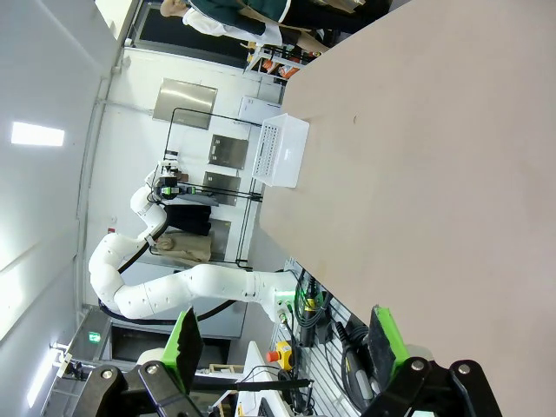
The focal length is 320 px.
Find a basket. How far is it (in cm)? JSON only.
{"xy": [282, 152], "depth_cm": 84.4}
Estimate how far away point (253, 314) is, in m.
3.994
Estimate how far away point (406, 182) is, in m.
0.455
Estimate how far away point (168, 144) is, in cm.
382.2
